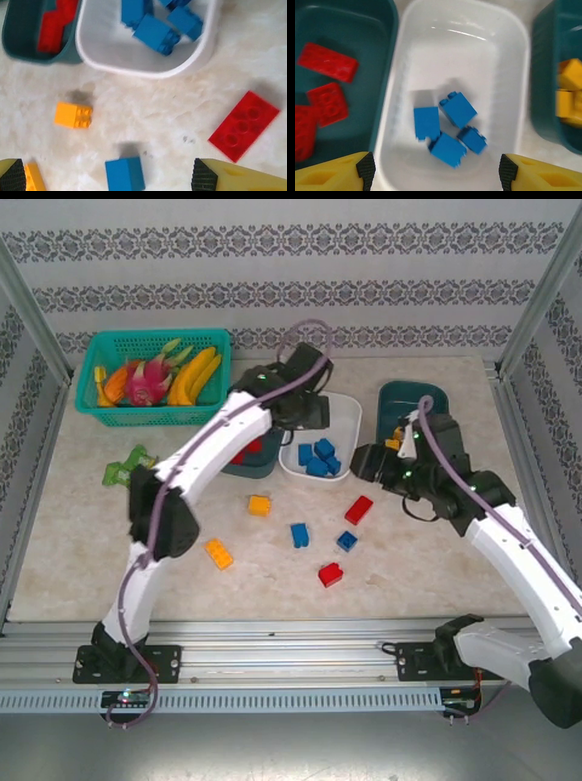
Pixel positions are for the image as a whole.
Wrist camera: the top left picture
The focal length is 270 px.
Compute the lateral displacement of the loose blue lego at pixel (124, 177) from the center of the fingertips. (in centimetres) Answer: Something like 1.9 centimeters right.
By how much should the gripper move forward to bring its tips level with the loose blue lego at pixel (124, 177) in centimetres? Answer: 14.8 centimeters from the fingertips.
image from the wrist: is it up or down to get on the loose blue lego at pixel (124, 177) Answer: Camera frame says down.
